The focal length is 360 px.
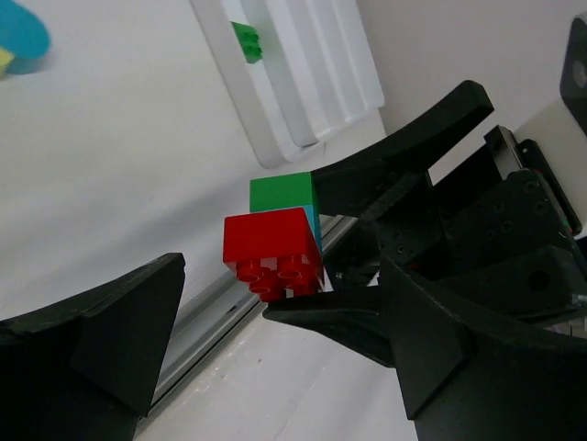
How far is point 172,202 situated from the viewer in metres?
0.36

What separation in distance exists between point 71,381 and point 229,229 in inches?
2.87

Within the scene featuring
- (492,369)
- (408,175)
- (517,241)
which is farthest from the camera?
(408,175)

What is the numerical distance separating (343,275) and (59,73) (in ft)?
1.44

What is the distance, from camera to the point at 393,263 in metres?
0.13

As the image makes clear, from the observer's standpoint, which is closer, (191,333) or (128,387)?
(128,387)

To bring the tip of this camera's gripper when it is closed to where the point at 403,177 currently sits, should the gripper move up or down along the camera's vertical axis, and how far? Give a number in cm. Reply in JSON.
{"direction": "up", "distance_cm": 4.2}

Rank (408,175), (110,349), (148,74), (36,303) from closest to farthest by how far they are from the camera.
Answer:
(110,349) < (408,175) < (36,303) < (148,74)

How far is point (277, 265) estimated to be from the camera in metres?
0.14

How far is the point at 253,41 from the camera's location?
0.45 meters

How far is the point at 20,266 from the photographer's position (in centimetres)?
26.4

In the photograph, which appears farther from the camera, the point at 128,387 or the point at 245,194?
the point at 245,194

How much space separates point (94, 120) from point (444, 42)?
0.62 meters

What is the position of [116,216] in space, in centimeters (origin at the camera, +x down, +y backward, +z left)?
(-0.7, -32.0, 15.9)

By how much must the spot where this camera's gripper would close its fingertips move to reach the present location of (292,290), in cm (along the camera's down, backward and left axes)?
(1.4, -1.3, -0.5)

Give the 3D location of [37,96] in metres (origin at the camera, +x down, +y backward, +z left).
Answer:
(-0.100, -0.282, 0.203)

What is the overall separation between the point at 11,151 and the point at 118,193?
8.3 cm

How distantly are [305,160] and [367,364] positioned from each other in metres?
0.36

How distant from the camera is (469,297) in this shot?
0.14 metres

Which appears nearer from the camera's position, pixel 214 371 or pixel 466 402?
pixel 466 402

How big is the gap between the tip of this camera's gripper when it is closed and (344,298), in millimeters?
33

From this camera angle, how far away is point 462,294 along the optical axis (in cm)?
14.0

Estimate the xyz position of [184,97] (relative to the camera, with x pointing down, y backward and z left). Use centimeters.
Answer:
(-13.5, -38.6, 11.7)

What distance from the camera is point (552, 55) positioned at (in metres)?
0.58

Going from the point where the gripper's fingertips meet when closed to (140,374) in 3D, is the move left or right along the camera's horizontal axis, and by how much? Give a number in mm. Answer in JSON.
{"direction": "left", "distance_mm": 41}

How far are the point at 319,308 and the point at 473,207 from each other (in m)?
0.09

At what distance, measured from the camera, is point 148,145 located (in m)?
0.35
